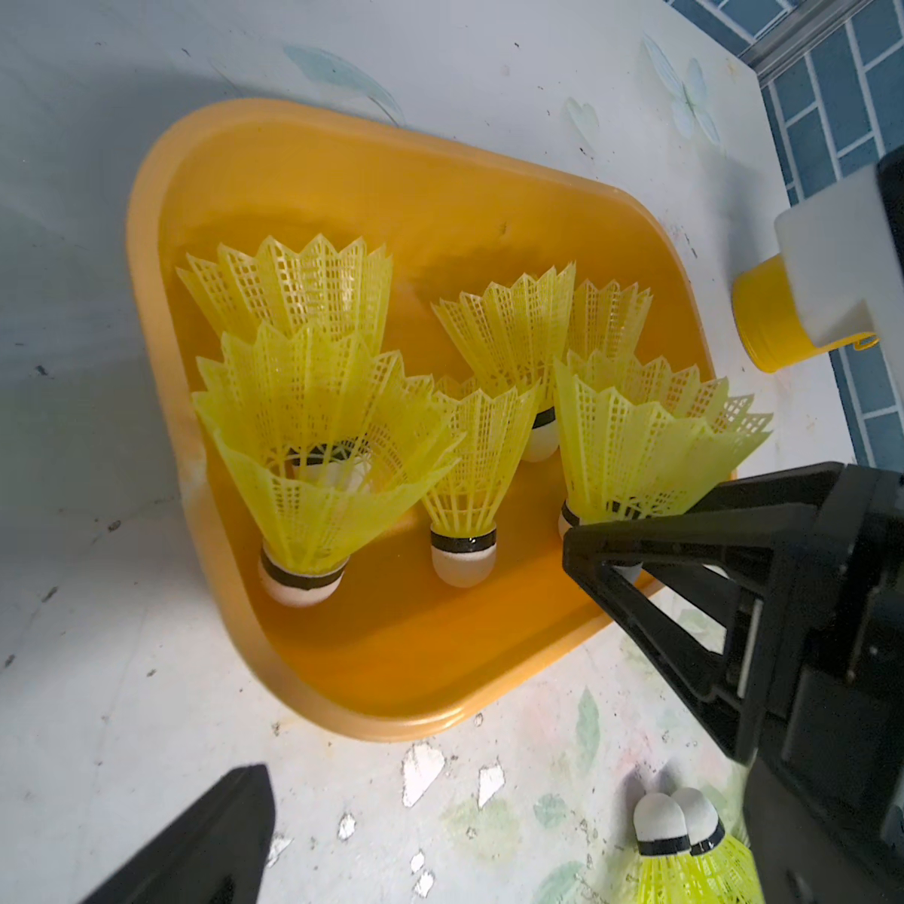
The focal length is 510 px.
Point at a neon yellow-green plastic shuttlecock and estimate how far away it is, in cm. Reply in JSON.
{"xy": [335, 441], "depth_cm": 16.4}
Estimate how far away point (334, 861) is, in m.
0.174
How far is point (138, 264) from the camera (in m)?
0.111
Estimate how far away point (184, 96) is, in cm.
18.6
